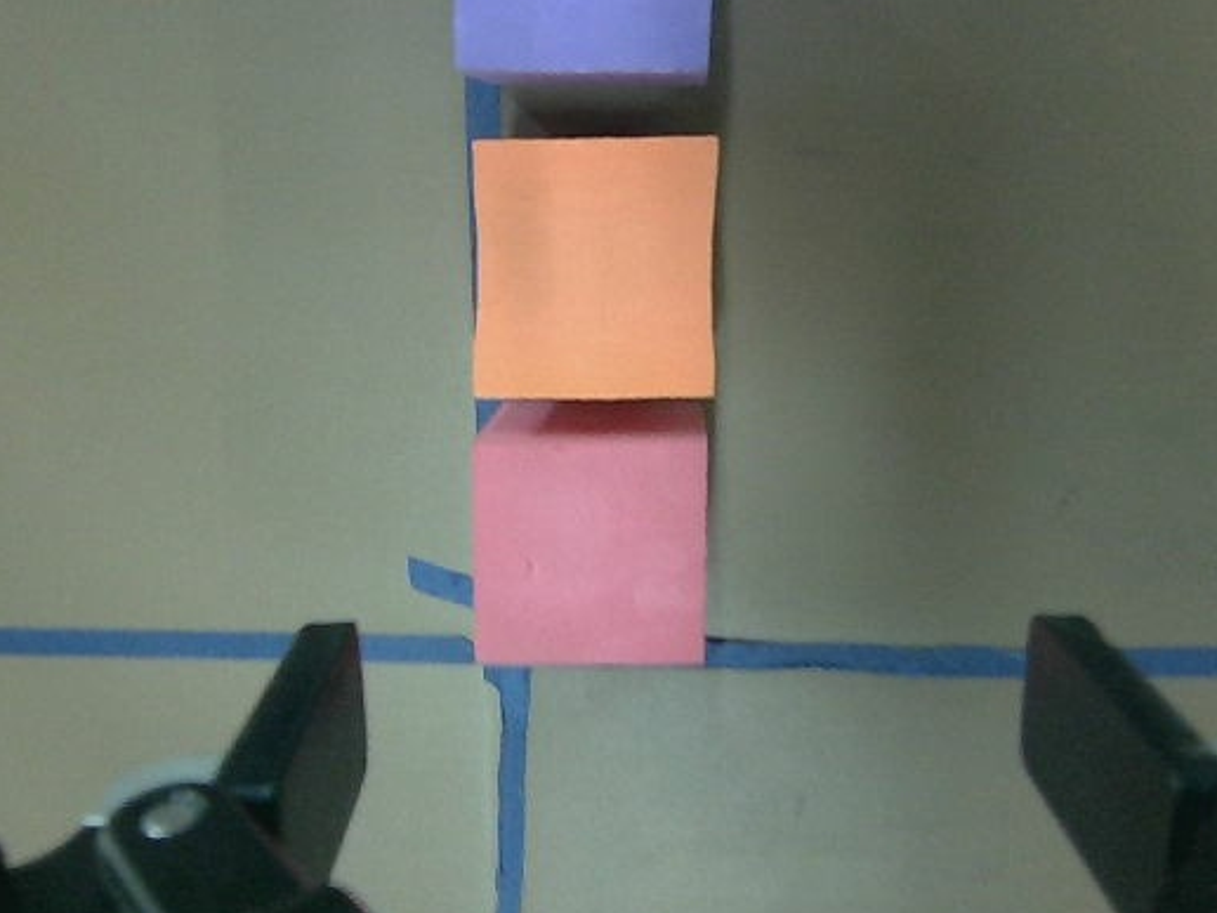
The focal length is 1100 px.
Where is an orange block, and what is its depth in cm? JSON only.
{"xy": [597, 225], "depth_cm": 26.0}
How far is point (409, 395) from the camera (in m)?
0.329
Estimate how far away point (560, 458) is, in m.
0.275
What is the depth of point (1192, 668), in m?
0.332
